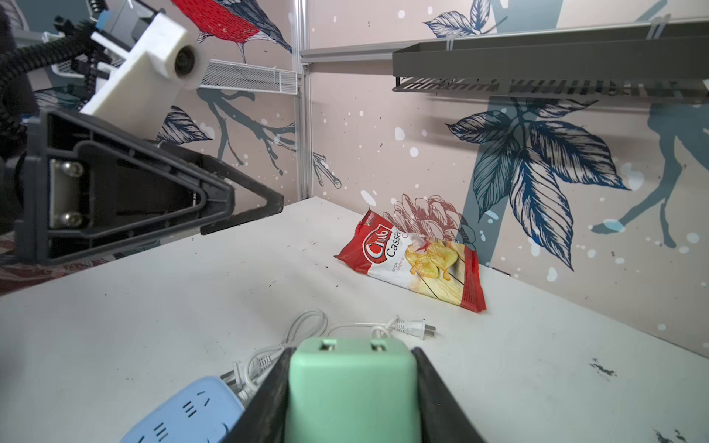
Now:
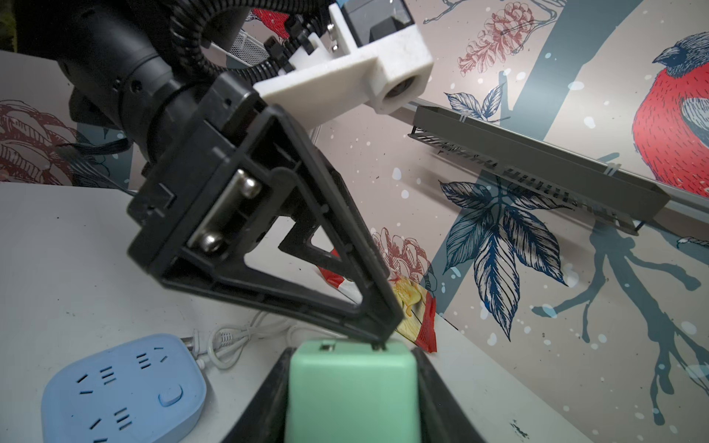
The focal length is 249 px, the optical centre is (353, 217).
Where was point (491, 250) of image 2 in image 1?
[526, 179]
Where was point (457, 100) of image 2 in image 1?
[440, 25]
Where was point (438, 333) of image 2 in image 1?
[486, 287]
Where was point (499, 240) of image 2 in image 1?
[532, 165]
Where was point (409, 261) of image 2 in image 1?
[439, 219]
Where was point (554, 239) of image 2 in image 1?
[599, 141]
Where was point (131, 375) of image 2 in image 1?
[181, 426]
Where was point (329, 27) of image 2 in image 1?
moved
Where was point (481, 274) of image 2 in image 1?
[521, 208]
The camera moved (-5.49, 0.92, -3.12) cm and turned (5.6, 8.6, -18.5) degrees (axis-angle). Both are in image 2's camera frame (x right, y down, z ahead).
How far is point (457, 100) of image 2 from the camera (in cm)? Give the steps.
Match in image 1: (440, 25)
Lens distortion: small, but non-square pixels can throw off triangulation
Depth by eye ≈ 63.2 cm
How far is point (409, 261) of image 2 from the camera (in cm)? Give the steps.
Match in image 1: (439, 219)
Lens distortion: small
Corrected for the turn = (439, 219) rotated by (-5.6, -8.6, 18.5) degrees = (391, 263)
Disparity in x = 391 − 409 = -18 px
Pixels from centre = 391 − 353 = 38 px
Depth = (focal length × move right − pixels from centre × move ahead) ÷ disparity = (249 × (-5.49) − 38 × (-3.12)) ÷ (-18) = (-1367.01 − (-118.56)) ÷ (-18) = -1248.45 ÷ (-18) = 69.4 cm
